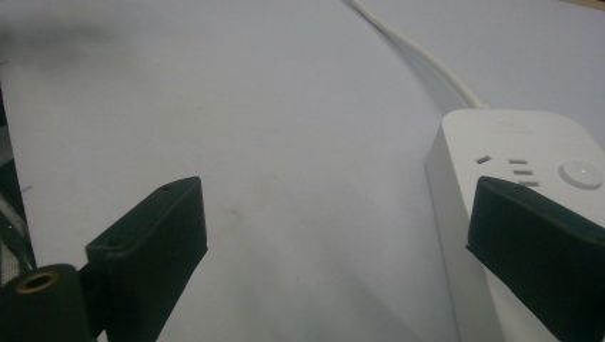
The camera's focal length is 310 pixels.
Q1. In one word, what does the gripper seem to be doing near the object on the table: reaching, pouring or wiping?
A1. Reaching

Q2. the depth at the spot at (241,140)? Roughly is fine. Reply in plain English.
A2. Close to 0.20 m.

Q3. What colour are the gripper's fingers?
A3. The gripper's fingers are black.

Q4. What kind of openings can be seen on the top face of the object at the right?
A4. Narrow slots

